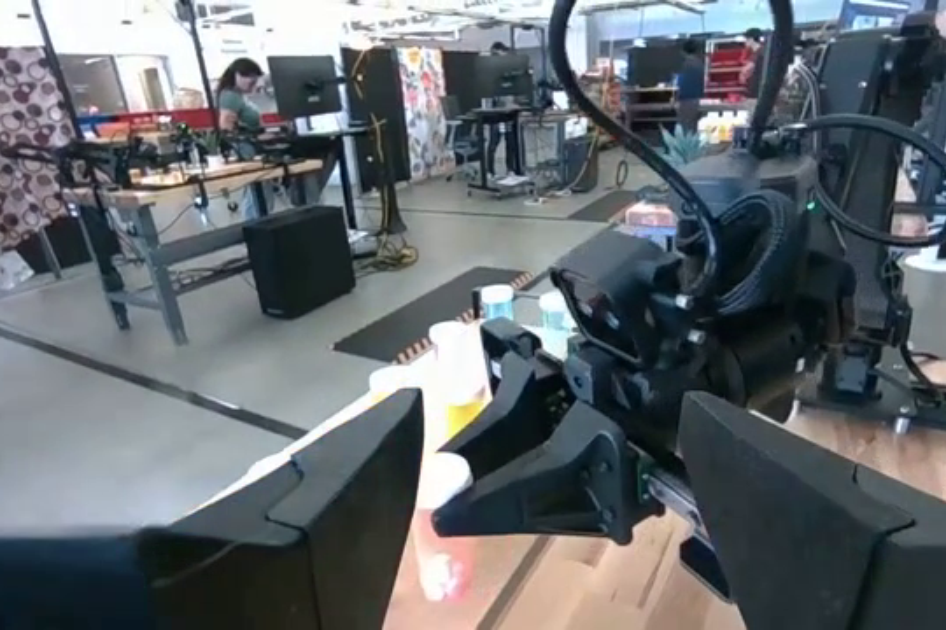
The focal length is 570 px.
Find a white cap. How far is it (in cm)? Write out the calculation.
Pixel: (447, 475)
Opposite edges: (444, 452), (444, 503)
Size in the image = 503 − 452 = 51 px
True size ≈ 2.1 cm
Distance = focal length × true size ÷ size in the image = 570 × 2.1 ÷ 51 = 23.5 cm
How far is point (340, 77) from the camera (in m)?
3.846
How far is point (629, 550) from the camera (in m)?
0.477
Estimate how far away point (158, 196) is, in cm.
267.2
